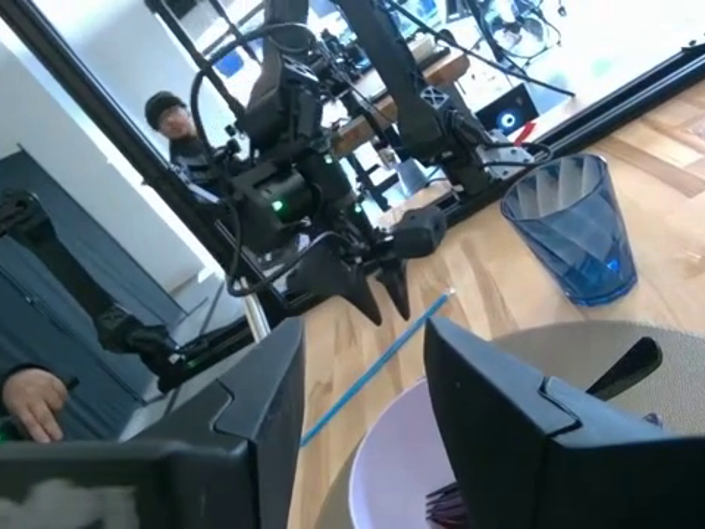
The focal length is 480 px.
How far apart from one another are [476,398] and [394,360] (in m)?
0.472

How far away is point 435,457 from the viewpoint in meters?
0.371

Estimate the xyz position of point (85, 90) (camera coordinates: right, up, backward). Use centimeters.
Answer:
(-34.7, 22.6, -60.1)

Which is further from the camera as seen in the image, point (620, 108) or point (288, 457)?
point (620, 108)

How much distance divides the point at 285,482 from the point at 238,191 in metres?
0.365

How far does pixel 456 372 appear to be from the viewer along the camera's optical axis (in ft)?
0.291

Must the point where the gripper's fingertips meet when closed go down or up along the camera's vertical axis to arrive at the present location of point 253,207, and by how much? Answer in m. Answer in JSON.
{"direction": "up", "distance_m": 0.068}

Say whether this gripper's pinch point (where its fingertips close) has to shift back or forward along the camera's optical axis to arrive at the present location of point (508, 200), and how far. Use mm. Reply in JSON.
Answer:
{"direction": "forward", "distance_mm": 324}

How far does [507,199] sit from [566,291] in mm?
102

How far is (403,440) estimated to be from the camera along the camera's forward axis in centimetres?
37.0

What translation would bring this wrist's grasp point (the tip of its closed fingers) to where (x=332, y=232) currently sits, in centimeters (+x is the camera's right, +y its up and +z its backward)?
(-2.5, 4.8, -35.0)

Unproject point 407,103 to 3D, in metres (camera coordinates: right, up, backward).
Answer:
(0.070, 0.207, -0.618)

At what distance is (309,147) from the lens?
17.62 inches

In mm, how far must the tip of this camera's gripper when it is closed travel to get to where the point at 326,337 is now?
566

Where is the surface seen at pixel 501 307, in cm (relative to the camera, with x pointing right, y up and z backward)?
(15.4, -4.5, -50.6)

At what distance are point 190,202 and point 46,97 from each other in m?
3.421

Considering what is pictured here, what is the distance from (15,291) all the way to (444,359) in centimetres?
329.6

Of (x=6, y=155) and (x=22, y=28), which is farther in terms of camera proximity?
(x=6, y=155)

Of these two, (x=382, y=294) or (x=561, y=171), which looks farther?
(x=382, y=294)

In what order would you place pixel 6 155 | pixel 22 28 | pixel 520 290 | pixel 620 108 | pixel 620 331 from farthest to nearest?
pixel 6 155
pixel 620 108
pixel 22 28
pixel 520 290
pixel 620 331

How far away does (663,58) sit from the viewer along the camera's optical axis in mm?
664

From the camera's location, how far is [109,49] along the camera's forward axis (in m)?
3.438

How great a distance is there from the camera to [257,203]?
419mm

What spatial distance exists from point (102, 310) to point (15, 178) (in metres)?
3.189

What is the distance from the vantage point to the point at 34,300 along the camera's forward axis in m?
2.780

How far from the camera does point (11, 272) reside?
9.012 ft

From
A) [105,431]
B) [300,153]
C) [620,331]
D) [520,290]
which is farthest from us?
[105,431]
